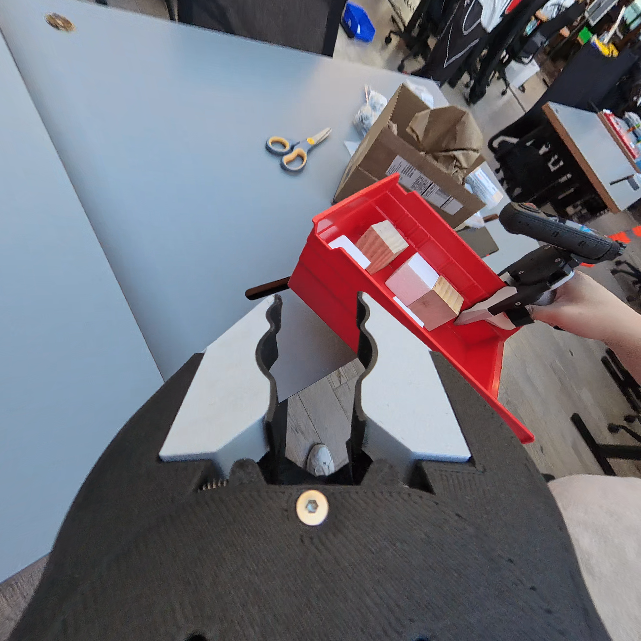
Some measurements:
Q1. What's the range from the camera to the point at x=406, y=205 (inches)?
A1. The camera is 15 inches from the point at x=406, y=205.

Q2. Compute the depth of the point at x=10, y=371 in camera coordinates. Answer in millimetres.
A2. Looks like 206 millimetres.

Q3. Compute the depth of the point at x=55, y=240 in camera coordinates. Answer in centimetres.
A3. That's 25 centimetres.

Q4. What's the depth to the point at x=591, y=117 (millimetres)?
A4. Depth: 2077 millimetres.

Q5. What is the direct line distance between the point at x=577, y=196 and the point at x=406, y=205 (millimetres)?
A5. It's about 3973 millimetres.

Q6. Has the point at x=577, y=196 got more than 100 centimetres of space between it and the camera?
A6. yes

